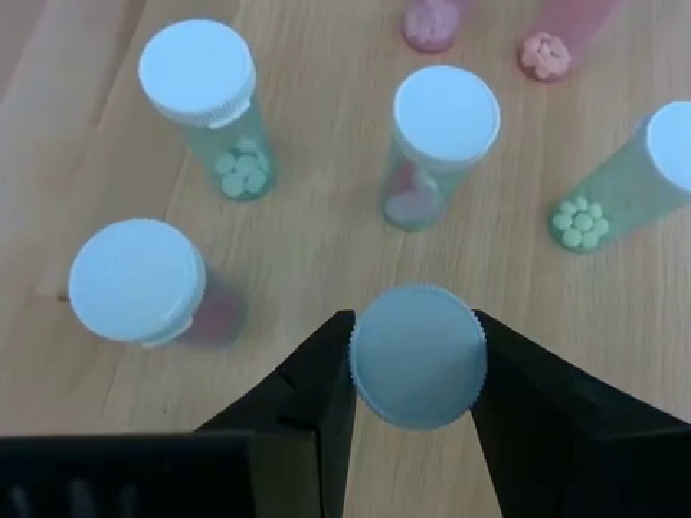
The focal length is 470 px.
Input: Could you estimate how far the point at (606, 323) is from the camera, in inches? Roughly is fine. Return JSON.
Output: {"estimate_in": 6}
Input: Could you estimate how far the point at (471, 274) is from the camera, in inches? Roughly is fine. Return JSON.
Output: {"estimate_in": 6}
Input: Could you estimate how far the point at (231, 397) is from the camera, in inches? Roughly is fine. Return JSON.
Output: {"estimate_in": 6}
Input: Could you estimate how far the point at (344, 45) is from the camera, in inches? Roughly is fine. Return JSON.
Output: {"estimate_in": 7}
